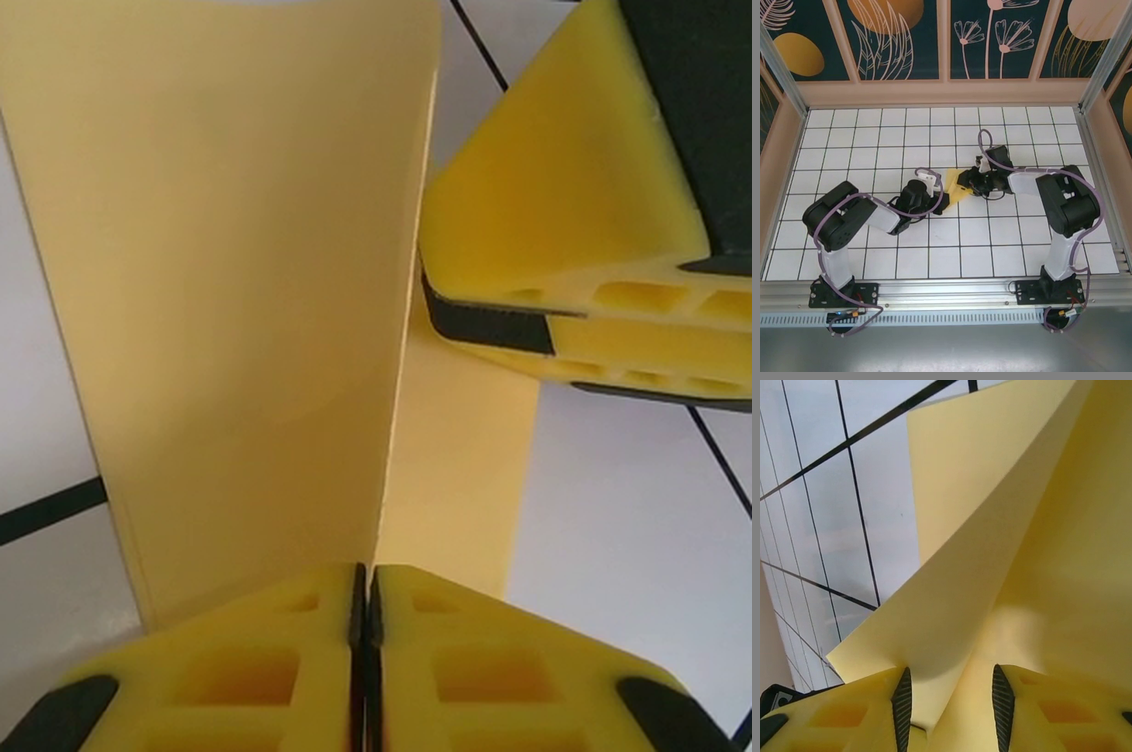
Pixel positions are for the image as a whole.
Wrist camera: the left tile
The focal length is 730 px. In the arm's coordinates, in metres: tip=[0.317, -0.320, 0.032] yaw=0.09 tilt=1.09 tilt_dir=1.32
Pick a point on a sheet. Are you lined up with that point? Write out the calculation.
Sheet: pixel (234, 257)
Going straight down, the gripper lands at: (285, 623)
Offset right in the picture ≈ -0.014 m
Offset up in the picture ≈ 0.063 m
Picture right, in the arm's axes = (cos(yaw), sin(yaw)) = (cos(0.09), sin(0.09)) = (0.996, 0.090)
Picture up, in the arm's axes = (-sin(yaw), cos(yaw)) = (-0.090, 0.996)
Move = offset right · picture right + offset up · picture up = -0.014 · (0.996, 0.090) + 0.063 · (-0.090, 0.996) = (-0.020, 0.061) m
Target = tip + move = (0.317, -0.320) + (-0.020, 0.061) = (0.297, -0.259) m
Length of the move = √((-0.020)² + 0.061²) = 0.064 m
Lined up (within 0.02 m)? 0.064 ≥ 0.02, so no
